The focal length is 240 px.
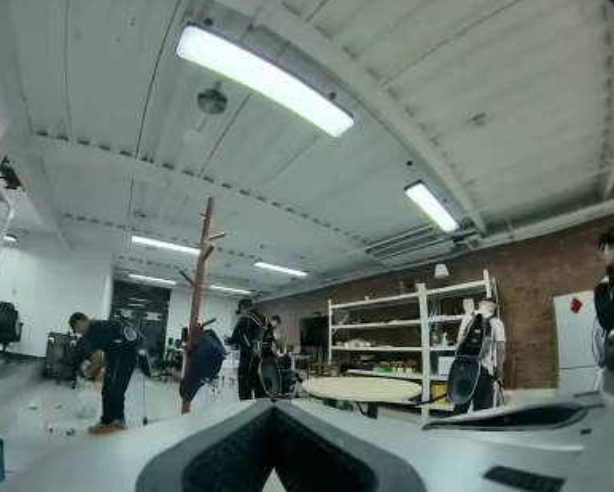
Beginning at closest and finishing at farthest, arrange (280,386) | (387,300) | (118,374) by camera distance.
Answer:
(118,374) → (280,386) → (387,300)

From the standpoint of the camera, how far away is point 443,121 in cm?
190.8

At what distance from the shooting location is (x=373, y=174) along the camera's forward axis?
265.1 centimetres

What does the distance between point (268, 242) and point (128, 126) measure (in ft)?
9.415

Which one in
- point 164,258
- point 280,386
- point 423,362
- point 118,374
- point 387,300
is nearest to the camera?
point 118,374

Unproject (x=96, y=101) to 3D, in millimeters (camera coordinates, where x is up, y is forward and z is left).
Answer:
(1312, 1444, 1673)

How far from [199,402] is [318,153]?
386.5 centimetres

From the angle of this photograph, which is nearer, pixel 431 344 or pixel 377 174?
pixel 377 174

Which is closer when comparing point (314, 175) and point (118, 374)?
point (118, 374)

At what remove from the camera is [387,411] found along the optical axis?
3117 millimetres

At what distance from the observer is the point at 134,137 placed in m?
1.913

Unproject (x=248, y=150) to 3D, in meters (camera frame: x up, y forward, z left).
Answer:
(0.954, 2.290, 0.546)

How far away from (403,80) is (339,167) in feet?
3.628

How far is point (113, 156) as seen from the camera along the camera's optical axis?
198.6cm

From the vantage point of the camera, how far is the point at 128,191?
2.641m

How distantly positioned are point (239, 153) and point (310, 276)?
137.06 inches

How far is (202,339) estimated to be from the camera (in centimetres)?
74.6

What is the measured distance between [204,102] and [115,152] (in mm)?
1487

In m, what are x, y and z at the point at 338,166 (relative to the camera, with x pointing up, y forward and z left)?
(0.837, 2.544, -0.333)

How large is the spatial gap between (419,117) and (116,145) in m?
2.804

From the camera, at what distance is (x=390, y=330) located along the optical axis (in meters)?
3.915

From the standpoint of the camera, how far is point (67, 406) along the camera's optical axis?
166.7 centimetres

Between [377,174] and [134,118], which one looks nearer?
[134,118]
